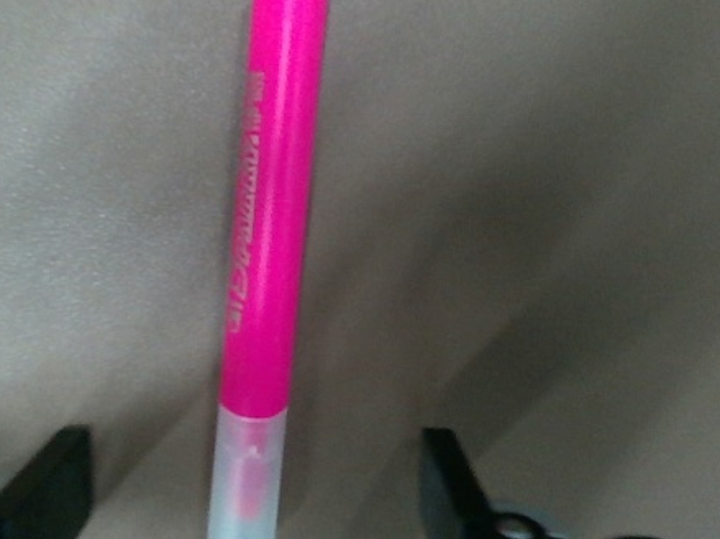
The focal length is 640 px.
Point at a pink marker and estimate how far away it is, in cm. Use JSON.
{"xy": [289, 4], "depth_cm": 12.7}
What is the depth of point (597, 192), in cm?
15.1
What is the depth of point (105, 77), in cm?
13.8
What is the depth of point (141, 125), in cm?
14.0
